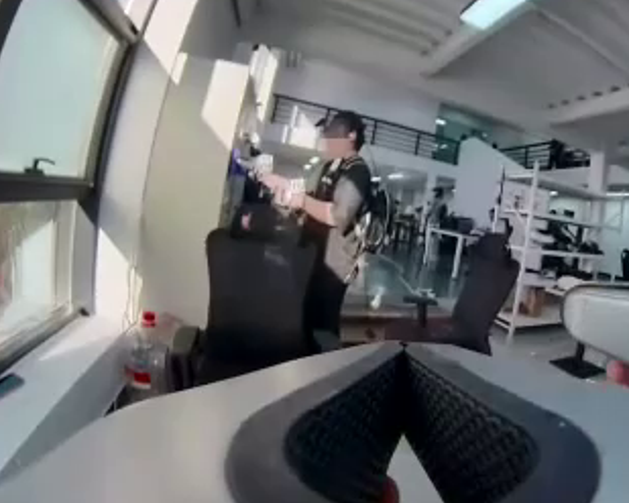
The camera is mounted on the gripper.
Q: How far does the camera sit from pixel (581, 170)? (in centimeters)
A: 319.4 cm.
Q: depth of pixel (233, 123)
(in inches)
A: 59.5 in.
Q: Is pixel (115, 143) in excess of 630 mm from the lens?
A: Yes.
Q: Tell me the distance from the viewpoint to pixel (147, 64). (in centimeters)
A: 140.2 cm.
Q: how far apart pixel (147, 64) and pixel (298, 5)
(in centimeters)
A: 150.8 cm.
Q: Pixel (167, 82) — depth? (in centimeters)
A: 143.3 cm.
